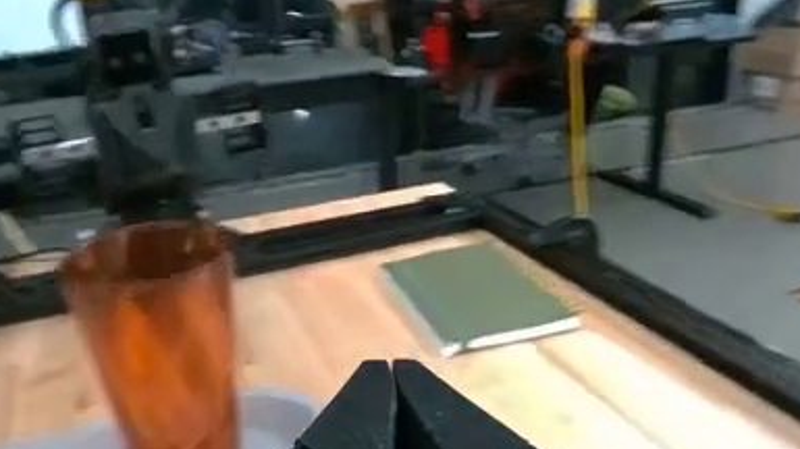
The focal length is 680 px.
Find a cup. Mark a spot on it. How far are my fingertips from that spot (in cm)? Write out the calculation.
Where the fingertips would meet: pixel (401, 386), depth ~ 10.9 cm
Cup: pixel (183, 435), depth ~ 36.8 cm
Forward = object depth - fingertip depth = 36.8 - 10.9 = 25.9 cm
Right of the fingertips ~ -9.3 cm
Down from the fingertips ~ 7.1 cm
Distance = sqrt(forward**2 + right**2 + down**2) = sqrt(25.9**2 + (-9.3)**2 + 7.1**2) = 28.4 cm
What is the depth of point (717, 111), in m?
4.809
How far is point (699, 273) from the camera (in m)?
2.578
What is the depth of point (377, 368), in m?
0.102
